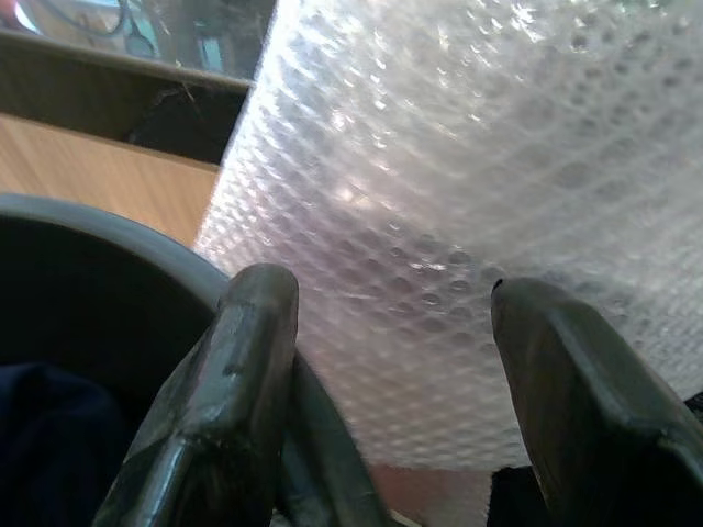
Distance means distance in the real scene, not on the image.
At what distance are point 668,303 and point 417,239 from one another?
81 mm

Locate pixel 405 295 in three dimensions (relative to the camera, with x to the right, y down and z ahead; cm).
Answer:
(1.5, 1.0, 13.8)

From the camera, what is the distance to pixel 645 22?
8.8 centimetres

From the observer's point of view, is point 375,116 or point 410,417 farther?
point 410,417

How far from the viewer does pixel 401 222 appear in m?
0.123

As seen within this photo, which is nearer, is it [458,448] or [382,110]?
[382,110]

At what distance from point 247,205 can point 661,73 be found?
125 mm

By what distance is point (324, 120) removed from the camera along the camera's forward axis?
12.5 cm

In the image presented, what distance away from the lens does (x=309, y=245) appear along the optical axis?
145mm

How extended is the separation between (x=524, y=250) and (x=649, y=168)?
34mm

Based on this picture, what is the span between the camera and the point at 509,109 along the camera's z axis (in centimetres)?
9.9

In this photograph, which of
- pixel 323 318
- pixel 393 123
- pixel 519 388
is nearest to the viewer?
pixel 519 388

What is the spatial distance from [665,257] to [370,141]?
0.087m

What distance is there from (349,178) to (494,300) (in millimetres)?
52

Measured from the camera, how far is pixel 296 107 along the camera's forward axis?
132 mm

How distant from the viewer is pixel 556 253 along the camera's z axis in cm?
12.0

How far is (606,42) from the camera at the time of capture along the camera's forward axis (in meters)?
0.090

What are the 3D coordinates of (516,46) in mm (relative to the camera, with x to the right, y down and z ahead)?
(33, -45, 92)

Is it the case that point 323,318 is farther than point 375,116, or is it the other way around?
point 323,318

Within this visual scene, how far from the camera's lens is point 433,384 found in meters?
0.157

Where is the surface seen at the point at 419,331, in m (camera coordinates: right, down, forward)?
(0.021, 0.023, 0.146)

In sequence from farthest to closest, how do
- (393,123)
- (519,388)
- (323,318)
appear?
(323,318)
(393,123)
(519,388)

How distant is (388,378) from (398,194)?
7.1 cm
